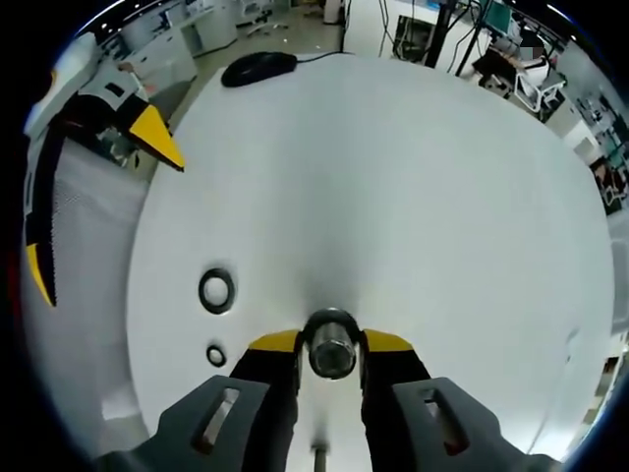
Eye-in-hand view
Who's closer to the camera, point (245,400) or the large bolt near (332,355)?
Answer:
Point (245,400)
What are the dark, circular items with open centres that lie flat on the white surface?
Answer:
They are two rings of different sizes.
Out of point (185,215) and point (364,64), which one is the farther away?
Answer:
Point (364,64)
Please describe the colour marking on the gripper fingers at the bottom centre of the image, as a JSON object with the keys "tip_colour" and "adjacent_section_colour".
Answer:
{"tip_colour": "yellow", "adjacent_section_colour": "black"}
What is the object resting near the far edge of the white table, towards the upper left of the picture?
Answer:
It is a computer mouse with a cable.
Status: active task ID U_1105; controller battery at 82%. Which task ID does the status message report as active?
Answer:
Task ID U_1105.
